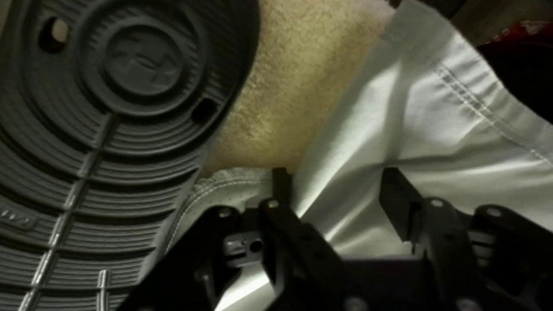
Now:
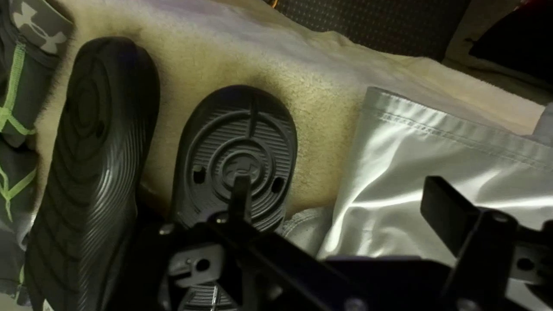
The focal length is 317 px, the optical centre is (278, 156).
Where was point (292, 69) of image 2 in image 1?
out of view
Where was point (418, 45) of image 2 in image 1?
hidden
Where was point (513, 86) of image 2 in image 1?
hidden
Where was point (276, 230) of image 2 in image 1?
[180, 186]
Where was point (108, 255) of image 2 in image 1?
out of view
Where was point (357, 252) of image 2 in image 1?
hidden
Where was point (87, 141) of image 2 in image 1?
out of view
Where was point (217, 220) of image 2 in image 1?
on the gripper
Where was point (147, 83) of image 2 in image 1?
out of view
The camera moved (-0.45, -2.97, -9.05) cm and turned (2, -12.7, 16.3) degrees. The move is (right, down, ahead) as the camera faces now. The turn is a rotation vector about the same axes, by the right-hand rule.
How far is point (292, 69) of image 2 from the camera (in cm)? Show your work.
In image 1: out of view, so can't triangulate
Estimated depth ≈ 22.7 cm
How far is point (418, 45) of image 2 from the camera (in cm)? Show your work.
In image 1: hidden, so can't triangulate
Estimated depth ≈ 113.5 cm
